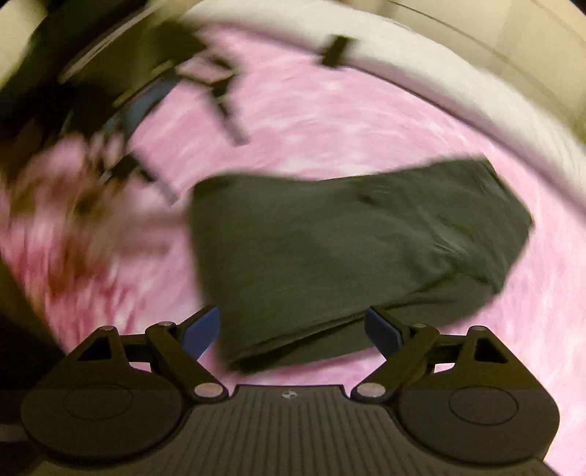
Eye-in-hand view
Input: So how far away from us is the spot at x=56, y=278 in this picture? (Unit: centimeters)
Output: 20.9 centimeters
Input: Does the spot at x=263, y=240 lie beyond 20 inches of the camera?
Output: no
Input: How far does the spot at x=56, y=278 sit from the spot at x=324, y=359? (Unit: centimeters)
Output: 27.9 centimeters
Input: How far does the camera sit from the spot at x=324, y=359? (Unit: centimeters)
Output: 20.9 centimeters
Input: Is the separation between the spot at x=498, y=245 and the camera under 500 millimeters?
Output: yes
